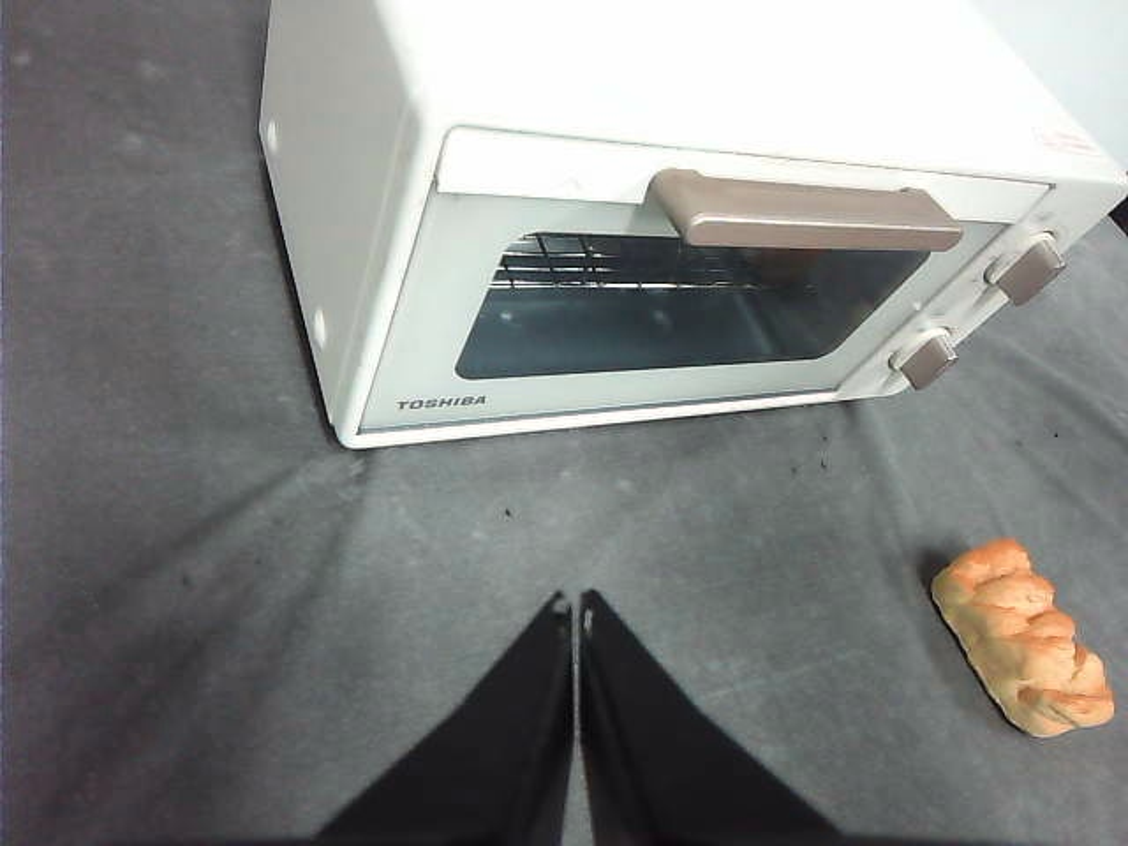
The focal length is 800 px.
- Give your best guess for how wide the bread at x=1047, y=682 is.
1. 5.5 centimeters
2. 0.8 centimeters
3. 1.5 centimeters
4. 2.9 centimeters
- 1
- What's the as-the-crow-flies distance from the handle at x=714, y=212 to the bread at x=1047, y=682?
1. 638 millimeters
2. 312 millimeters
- 2
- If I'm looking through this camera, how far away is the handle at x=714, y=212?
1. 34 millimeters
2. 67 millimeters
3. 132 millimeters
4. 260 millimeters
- 4
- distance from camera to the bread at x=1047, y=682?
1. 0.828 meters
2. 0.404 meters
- 2
